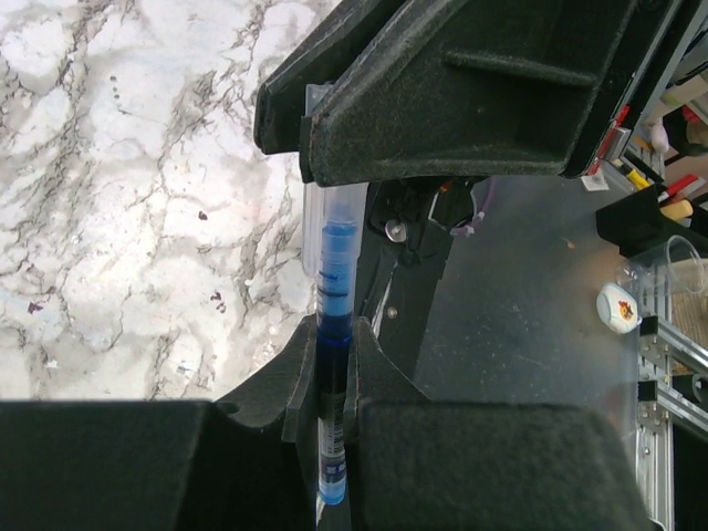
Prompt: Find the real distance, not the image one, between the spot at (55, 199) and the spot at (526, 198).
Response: Roughly 23.1 in.

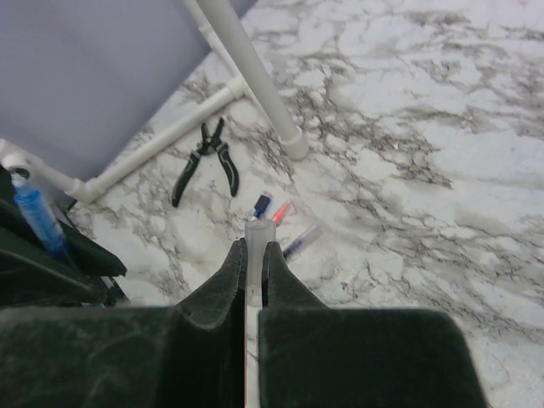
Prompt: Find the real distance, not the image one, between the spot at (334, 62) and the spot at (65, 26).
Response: Roughly 17.7 in.

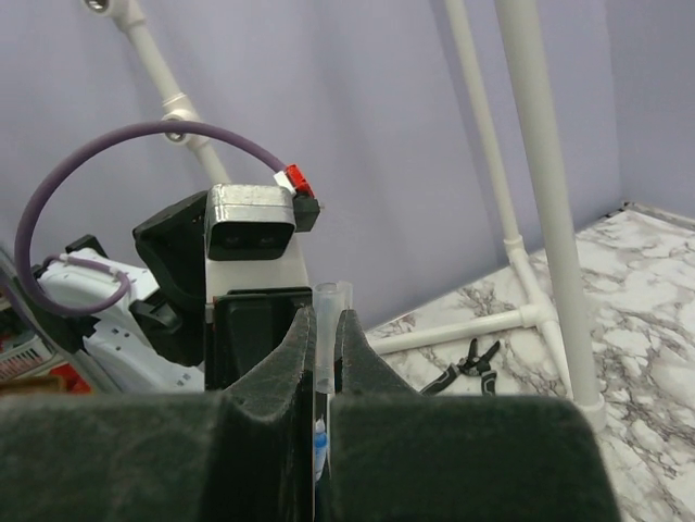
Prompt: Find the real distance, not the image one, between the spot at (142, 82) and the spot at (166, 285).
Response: Roughly 16.8 in.

